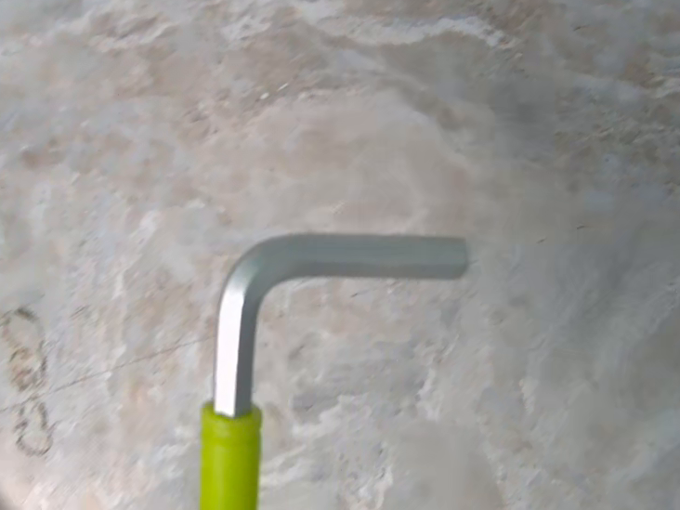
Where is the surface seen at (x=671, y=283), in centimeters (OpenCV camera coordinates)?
(13.2, 1.3, 29.4)

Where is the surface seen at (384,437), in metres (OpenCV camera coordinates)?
(0.016, 0.071, 0.263)

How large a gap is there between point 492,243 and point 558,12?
0.091 m

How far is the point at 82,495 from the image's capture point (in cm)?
23.3

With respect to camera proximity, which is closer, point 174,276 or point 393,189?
point 174,276

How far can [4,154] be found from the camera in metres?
0.231

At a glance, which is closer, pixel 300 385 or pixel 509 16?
pixel 300 385

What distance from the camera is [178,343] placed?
244 millimetres

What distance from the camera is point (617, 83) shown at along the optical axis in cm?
29.1

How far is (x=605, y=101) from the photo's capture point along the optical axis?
29.0cm

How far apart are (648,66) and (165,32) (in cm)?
19.7

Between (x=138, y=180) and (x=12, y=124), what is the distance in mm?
54

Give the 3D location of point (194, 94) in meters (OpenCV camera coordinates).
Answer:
(-0.060, -0.060, 0.249)

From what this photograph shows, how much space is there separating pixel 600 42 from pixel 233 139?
0.154m

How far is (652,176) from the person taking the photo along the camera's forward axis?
0.294 metres

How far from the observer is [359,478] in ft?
0.853

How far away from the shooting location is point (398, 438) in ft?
0.868

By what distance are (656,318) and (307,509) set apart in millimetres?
162

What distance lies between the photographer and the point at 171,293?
24.4 centimetres

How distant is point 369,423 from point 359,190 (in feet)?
0.291
